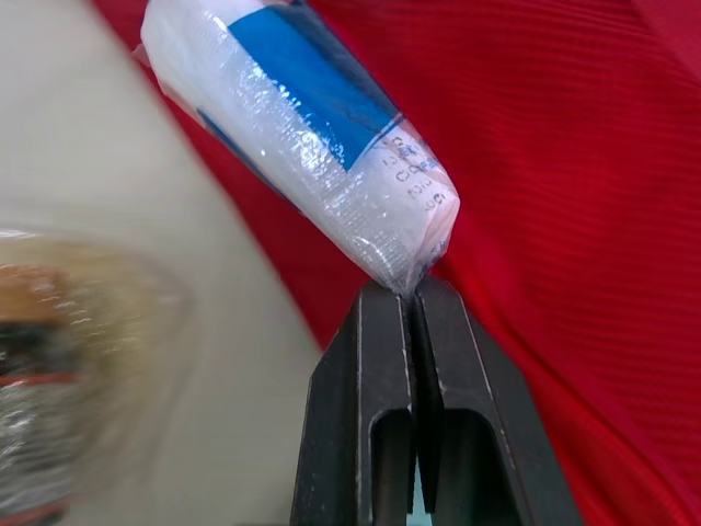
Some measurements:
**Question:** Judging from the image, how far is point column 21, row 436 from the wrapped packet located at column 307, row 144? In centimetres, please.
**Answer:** The straight-line distance between point column 21, row 436 and the wrapped packet located at column 307, row 144 is 9.9 cm.

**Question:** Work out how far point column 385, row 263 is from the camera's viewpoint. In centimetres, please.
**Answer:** From where the picture was taken, point column 385, row 263 is about 8.0 cm away.

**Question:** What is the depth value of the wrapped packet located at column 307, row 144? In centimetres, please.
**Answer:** The distance between the lens and the wrapped packet located at column 307, row 144 is 8.2 cm.

